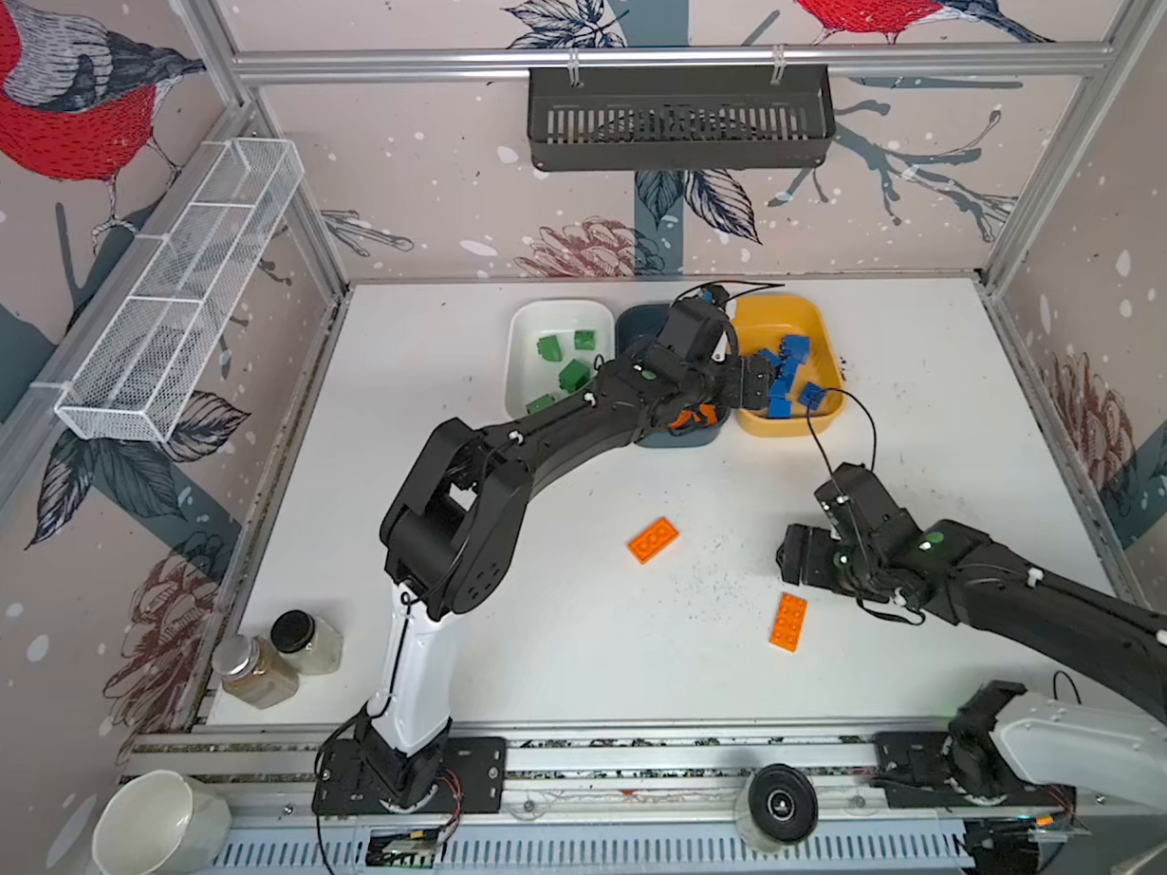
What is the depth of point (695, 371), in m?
0.787
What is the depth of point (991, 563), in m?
0.585
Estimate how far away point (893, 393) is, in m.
1.075
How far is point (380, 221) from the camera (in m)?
1.188
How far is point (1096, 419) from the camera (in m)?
1.004
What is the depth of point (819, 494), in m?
0.719
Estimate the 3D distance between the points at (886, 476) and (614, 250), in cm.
58.7
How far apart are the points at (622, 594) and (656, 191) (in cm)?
63.4
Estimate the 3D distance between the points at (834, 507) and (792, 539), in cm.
11.9
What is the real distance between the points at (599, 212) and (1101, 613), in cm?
88.7
